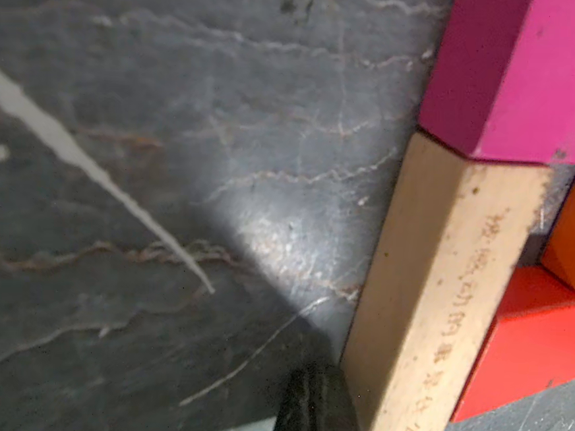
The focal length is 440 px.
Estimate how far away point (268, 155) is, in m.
0.069
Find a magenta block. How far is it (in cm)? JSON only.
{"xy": [566, 71], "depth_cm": 7.1}
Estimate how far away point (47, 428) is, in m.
0.070
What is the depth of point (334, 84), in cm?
7.0
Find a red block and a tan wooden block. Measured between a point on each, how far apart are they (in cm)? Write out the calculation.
Red block: pixel (552, 323), depth ≈ 10.6 cm
Tan wooden block: pixel (465, 205), depth ≈ 7.4 cm
Difference in the image plane ≈ 4.4 cm
Depth difference = 10.6 − 7.4 = 3.2 cm
Total distance = √(difference in the image plane² + depth difference²) = √(4.4² + 3.2²) = 5.4 cm
